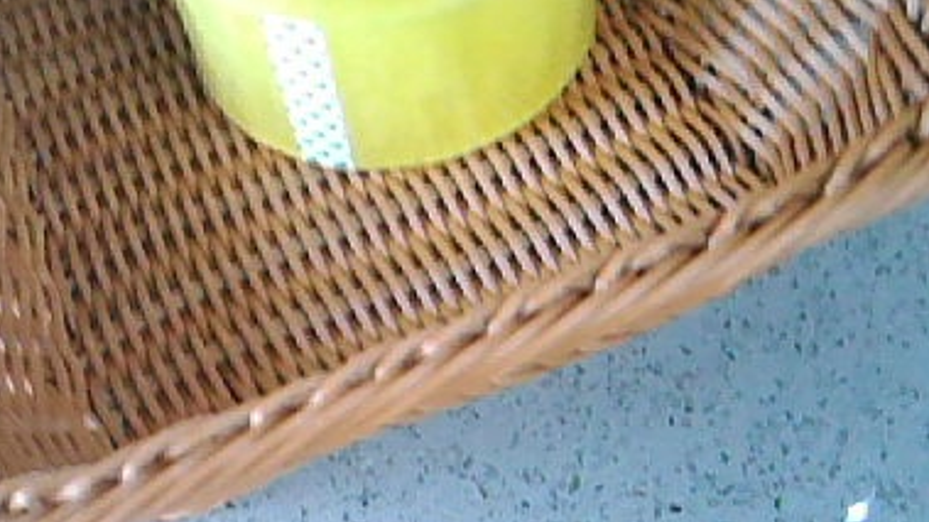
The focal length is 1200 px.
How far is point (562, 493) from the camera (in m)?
0.273
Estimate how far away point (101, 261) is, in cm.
30.0
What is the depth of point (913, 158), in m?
0.227
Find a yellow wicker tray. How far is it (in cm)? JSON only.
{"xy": [89, 312], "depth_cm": 29.2}
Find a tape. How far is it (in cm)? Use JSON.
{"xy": [410, 62], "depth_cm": 27.3}
